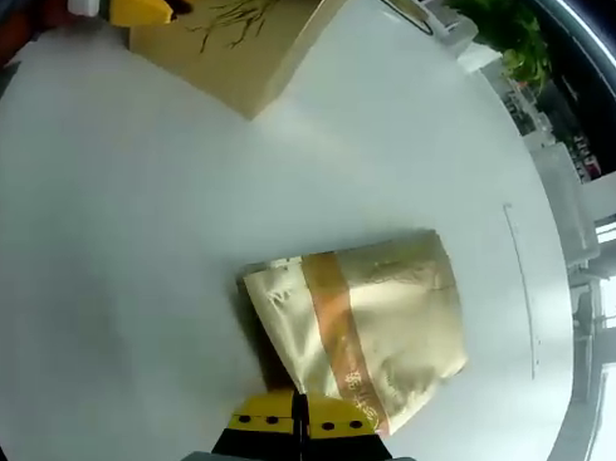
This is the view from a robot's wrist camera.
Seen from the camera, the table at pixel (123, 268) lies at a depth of 100 millimetres.
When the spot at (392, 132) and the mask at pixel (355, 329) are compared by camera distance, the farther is the spot at (392, 132).
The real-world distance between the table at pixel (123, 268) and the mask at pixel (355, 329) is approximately 119 millimetres.
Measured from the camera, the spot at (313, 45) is 226 millimetres away.
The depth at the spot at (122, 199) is 109 millimetres.
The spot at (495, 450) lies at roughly 178 millimetres from the camera.
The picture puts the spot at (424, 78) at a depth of 338 millimetres.
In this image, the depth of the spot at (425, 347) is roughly 152 millimetres.
